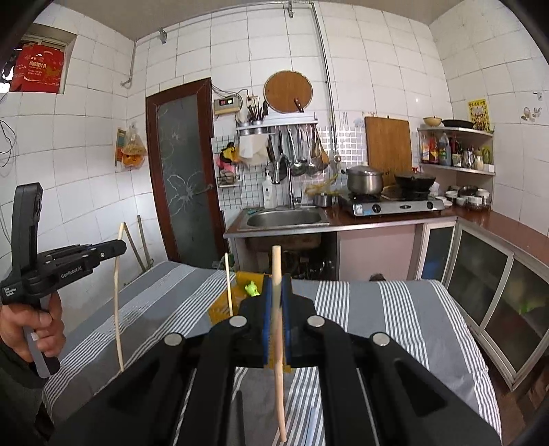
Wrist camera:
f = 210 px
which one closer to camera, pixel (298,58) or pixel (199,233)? pixel (298,58)
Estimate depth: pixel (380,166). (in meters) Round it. 1.5
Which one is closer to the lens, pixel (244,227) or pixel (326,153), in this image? pixel (244,227)
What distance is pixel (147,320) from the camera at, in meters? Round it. 0.5
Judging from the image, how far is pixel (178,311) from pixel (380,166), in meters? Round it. 1.6
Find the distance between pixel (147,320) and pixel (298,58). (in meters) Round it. 1.9
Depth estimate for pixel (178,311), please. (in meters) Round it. 0.5
